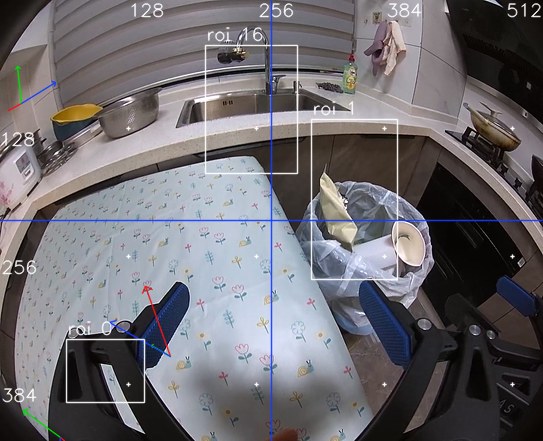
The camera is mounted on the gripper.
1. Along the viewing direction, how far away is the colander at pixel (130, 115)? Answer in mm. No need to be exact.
486 mm
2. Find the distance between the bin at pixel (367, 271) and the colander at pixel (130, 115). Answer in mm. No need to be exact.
737 mm
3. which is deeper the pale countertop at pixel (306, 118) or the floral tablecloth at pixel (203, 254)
the pale countertop
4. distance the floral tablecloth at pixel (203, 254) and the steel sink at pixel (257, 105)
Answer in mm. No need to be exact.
828 mm
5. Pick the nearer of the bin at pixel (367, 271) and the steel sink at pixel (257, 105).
the bin
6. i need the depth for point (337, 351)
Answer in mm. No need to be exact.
194 mm
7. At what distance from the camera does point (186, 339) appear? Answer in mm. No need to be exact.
203 mm
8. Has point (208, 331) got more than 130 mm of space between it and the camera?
yes
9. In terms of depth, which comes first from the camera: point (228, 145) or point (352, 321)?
point (352, 321)
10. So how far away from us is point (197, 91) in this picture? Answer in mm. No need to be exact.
804 mm
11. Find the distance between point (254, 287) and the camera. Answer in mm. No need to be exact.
257 mm
